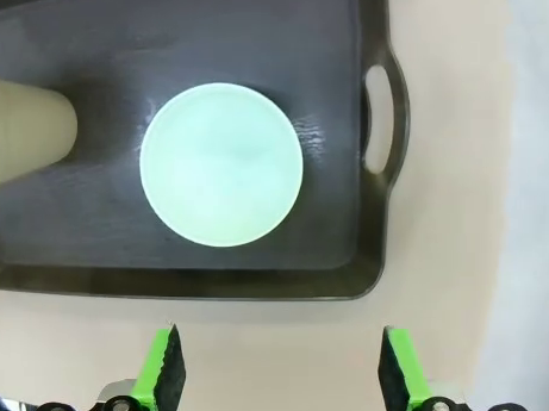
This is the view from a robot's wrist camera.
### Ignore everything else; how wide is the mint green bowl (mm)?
~112 mm

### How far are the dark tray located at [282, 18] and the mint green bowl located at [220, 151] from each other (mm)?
~120 mm

